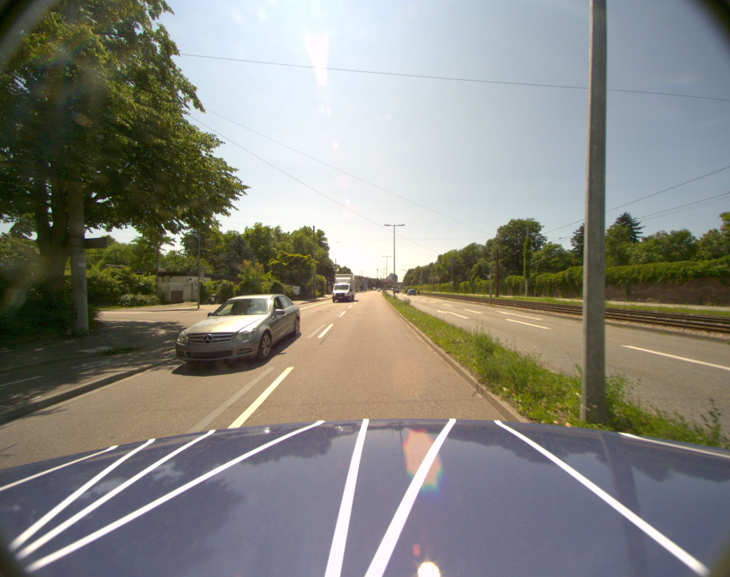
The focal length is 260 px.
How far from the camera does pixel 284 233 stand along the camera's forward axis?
79229mm

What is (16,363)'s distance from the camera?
5883 millimetres

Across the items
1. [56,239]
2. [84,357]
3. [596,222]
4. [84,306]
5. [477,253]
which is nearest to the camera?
[596,222]

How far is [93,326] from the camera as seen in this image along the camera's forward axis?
986cm

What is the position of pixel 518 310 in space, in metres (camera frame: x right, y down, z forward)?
(11.55, 1.42, 19.41)

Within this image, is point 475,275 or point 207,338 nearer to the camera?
point 207,338

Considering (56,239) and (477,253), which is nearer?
(56,239)

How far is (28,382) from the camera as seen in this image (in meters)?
4.74

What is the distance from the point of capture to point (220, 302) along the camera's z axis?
25712mm

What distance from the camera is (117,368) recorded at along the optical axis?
577 cm

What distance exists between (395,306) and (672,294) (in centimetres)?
2164

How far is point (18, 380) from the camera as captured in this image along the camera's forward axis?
4.92 meters

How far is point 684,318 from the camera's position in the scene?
13.2 metres

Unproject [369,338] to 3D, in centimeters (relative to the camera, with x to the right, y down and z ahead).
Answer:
(11, 159, 870)

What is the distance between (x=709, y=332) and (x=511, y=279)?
3490 centimetres

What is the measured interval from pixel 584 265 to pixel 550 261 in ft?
146

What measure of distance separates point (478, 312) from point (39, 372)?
19.0 metres

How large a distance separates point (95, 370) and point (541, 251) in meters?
50.2

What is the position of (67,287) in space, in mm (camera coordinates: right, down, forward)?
(-10770, -135, 9225)

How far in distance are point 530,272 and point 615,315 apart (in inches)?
957

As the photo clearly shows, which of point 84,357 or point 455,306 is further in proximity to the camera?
point 455,306

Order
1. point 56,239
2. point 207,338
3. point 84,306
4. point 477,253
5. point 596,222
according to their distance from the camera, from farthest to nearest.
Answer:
point 477,253 > point 56,239 > point 84,306 > point 207,338 > point 596,222

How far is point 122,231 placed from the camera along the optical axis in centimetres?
1202
